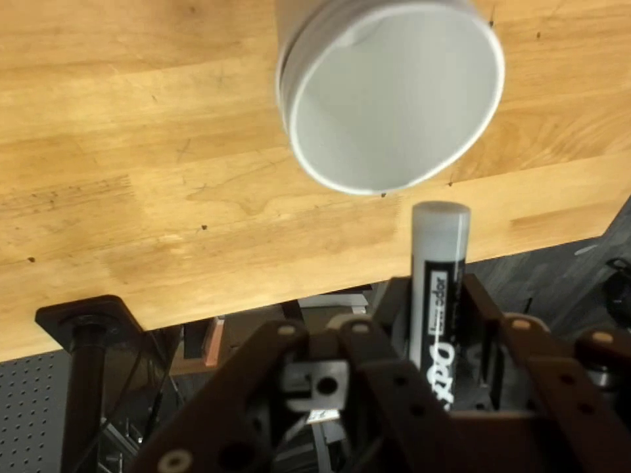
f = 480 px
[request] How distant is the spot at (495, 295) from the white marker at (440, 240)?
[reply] ~303.6 centimetres
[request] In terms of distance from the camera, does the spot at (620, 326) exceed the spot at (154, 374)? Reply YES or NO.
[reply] YES
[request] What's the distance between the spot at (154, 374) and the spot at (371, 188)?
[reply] ~175.2 centimetres
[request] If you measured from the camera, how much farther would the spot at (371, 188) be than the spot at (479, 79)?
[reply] ~3.3 centimetres
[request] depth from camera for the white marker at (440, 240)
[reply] ~14.5 centimetres
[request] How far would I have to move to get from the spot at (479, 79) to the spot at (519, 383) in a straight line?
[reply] ~13.7 centimetres
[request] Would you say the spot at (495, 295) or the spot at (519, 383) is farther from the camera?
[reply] The spot at (495, 295)
